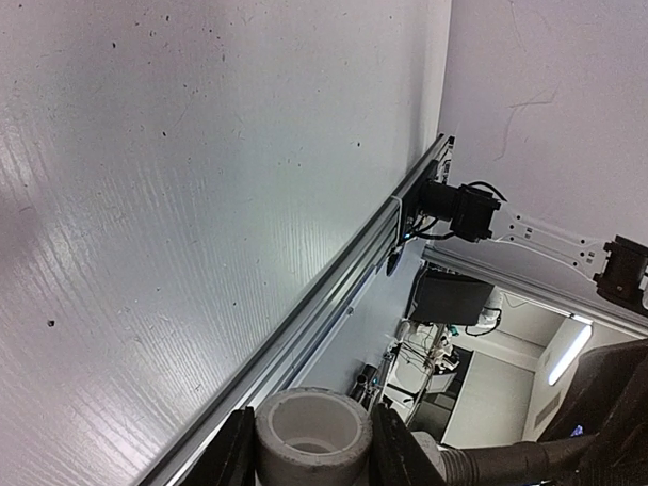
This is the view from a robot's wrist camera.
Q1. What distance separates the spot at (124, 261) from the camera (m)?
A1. Approximately 0.156 meters.

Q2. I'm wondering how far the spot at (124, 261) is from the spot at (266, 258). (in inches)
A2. Approximately 5.1 inches.

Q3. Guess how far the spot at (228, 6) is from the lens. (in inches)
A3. Approximately 6.1 inches.

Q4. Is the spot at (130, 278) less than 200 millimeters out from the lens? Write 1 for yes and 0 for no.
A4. 1

